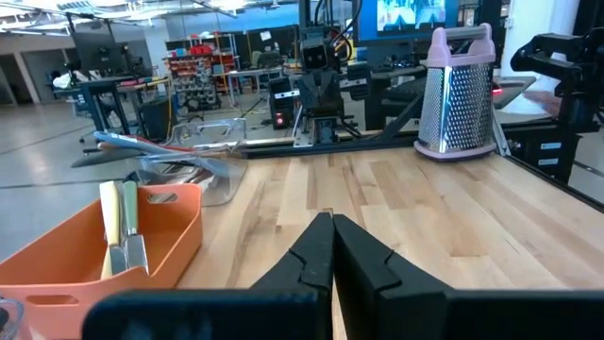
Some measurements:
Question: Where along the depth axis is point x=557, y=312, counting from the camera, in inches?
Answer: Around 1.4 inches

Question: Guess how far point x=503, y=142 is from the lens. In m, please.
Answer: Around 0.474 metres

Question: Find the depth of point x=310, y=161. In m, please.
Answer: Around 0.498 metres

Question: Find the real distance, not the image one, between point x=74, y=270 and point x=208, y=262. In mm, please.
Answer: Around 148 millimetres

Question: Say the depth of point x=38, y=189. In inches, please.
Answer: Around 90.1 inches

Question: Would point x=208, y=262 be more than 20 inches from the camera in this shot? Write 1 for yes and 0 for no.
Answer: 0

